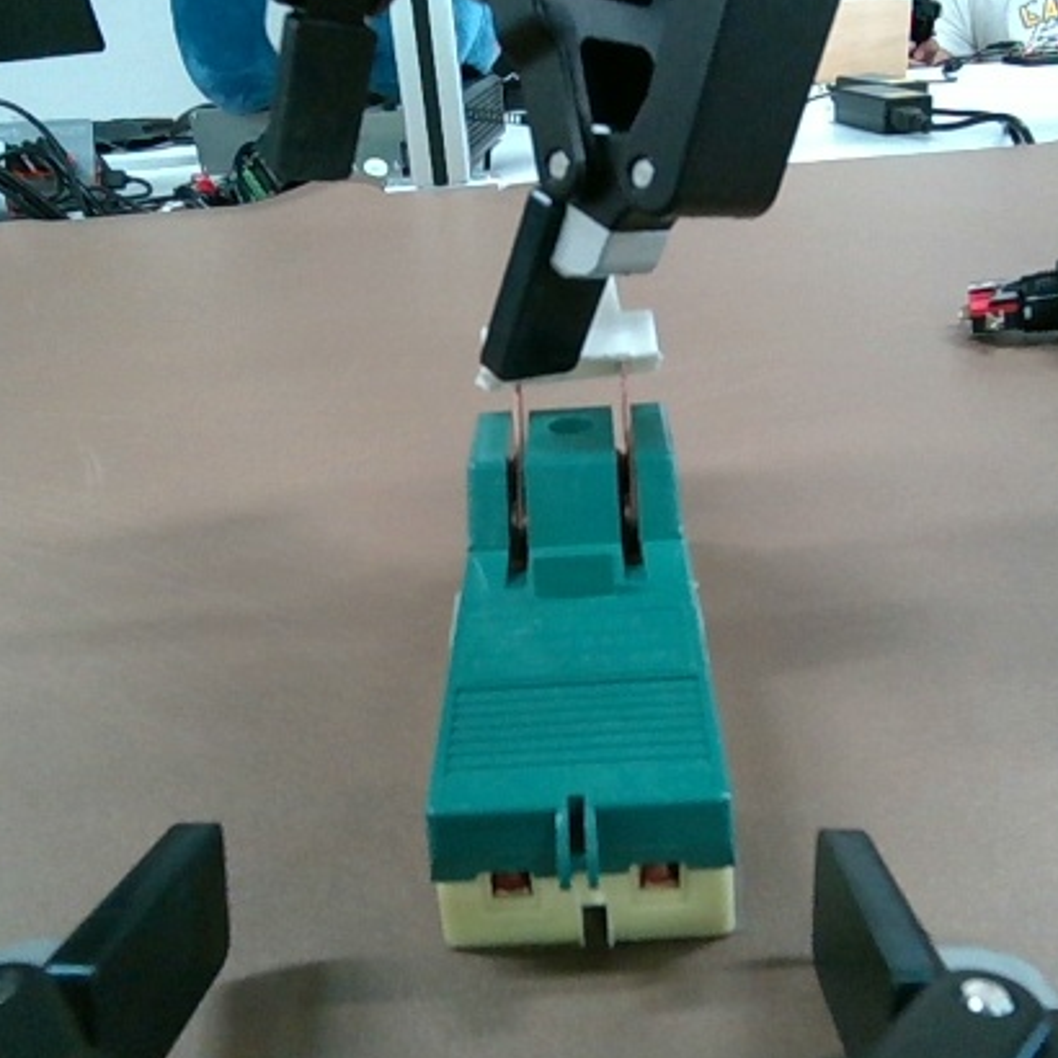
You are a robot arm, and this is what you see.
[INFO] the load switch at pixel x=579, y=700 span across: 4.2 centimetres.
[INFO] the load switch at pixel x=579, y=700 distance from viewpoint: 15.6 centimetres.
